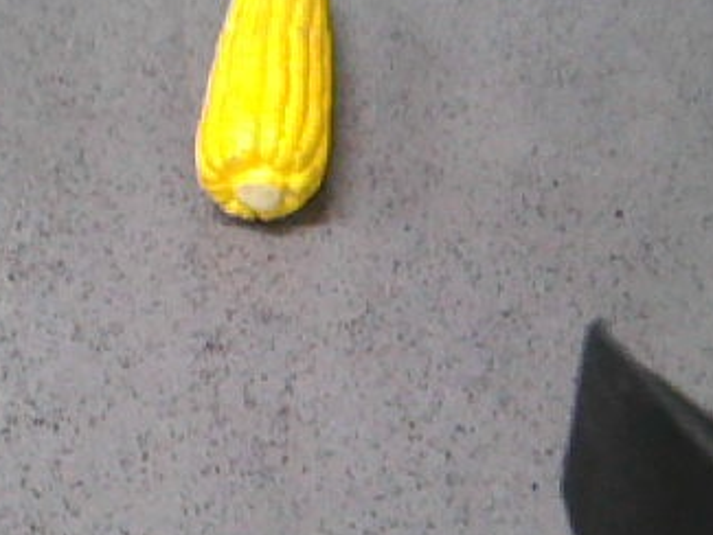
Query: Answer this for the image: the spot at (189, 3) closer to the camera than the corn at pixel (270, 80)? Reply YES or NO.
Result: NO
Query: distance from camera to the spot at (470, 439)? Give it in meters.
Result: Estimated at 0.360 meters.
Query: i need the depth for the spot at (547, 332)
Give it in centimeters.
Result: The spot at (547, 332) sits about 39.2 centimeters away.
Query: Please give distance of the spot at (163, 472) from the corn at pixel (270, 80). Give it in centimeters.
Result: Close to 15.6 centimeters.
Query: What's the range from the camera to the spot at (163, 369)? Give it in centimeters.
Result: 37.0 centimeters or so.
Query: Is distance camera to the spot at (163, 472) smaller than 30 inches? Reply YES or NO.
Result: YES
